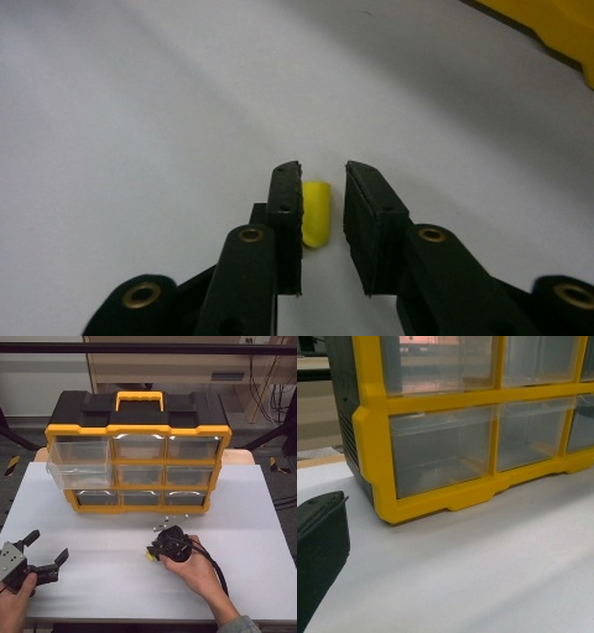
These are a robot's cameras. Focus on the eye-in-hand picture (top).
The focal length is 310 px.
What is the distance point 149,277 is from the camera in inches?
2.39

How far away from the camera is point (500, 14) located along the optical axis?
15.0cm

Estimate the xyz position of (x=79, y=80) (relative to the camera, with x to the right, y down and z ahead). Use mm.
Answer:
(-121, -49, 168)

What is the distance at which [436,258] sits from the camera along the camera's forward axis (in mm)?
61

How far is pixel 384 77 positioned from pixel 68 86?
171 mm

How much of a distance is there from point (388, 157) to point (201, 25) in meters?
0.129

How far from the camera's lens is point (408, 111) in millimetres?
136

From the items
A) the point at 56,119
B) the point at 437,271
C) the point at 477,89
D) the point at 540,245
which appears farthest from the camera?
the point at 56,119

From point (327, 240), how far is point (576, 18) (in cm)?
13.0

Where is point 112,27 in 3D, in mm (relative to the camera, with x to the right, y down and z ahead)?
(-111, -85, 182)

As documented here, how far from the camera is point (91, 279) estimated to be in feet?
0.405

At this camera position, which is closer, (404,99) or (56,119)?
(404,99)

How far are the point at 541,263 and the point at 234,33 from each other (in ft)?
0.569

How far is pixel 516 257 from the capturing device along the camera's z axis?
108 mm

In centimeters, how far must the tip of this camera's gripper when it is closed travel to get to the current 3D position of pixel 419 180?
4.2

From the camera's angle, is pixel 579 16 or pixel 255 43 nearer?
pixel 579 16

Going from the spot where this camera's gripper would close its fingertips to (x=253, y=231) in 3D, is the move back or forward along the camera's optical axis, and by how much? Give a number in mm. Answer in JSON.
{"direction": "back", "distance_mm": 41}

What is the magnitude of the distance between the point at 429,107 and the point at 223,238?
106 mm

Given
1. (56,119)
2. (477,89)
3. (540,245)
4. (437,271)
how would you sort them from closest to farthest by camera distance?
(437,271)
(540,245)
(477,89)
(56,119)

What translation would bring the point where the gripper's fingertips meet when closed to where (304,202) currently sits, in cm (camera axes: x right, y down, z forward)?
(-0.6, 0.5, -1.2)

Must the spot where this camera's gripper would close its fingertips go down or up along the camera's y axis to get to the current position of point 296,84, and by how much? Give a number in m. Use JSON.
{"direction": "up", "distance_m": 0.047}

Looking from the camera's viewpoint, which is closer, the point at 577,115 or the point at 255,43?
the point at 577,115

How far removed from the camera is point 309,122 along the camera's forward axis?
140mm

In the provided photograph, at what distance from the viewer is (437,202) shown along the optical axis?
0.389 ft

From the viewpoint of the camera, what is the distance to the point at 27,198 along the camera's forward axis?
0.468ft

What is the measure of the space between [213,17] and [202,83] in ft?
0.154

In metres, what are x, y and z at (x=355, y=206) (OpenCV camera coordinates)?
(0.017, 0.011, 0.088)
